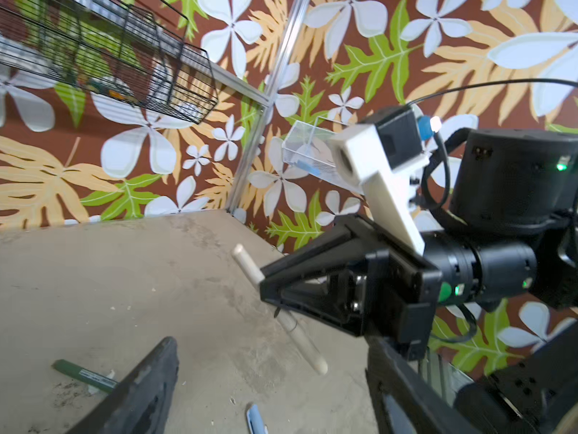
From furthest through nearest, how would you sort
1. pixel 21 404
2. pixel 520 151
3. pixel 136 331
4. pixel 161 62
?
pixel 161 62 > pixel 136 331 > pixel 21 404 > pixel 520 151

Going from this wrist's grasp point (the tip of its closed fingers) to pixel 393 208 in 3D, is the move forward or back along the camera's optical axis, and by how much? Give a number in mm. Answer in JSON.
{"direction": "forward", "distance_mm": 67}

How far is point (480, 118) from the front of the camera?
574 mm

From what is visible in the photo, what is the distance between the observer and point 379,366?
0.088 meters

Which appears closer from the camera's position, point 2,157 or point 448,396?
point 2,157

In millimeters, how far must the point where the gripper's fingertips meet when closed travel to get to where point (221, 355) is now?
340

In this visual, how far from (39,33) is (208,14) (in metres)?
0.327

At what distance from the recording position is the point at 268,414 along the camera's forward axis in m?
0.340

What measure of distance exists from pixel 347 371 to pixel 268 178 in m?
0.592

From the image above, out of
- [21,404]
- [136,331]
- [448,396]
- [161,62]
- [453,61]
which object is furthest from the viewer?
[453,61]

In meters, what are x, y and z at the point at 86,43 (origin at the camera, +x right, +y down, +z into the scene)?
(-0.341, -0.272, 0.382)

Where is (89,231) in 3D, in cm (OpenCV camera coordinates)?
(-41.8, 2.8, 47.9)

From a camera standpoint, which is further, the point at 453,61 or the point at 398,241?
the point at 453,61

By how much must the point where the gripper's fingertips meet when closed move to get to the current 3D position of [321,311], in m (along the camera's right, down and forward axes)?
(0.031, 0.015, 0.086)

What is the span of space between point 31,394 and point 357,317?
34.6 centimetres

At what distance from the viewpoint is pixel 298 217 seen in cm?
82.1

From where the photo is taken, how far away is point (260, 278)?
6.88 inches

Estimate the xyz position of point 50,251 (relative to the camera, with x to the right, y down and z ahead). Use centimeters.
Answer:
(-41.7, 5.6, 39.6)

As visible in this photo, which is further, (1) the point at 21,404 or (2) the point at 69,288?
(2) the point at 69,288

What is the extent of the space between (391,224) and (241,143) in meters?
0.744

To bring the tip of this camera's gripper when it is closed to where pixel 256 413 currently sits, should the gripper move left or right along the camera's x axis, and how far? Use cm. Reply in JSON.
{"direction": "left", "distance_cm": 3.7}

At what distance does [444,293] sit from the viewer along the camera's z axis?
18.0cm

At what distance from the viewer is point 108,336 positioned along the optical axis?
12.78 inches

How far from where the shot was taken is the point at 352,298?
177mm

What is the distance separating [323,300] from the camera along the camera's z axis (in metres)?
0.193

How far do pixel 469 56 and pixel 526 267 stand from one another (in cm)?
57.8

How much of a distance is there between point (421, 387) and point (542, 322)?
724mm
